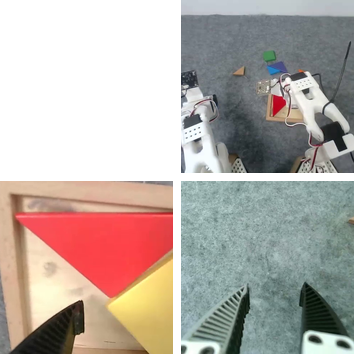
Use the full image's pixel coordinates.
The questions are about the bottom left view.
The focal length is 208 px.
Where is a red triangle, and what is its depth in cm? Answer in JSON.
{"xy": [110, 248], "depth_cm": 11.5}
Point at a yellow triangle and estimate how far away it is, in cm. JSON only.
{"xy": [164, 303], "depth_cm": 13.0}
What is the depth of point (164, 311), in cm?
13.2
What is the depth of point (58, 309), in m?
0.14
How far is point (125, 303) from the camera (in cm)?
12.9
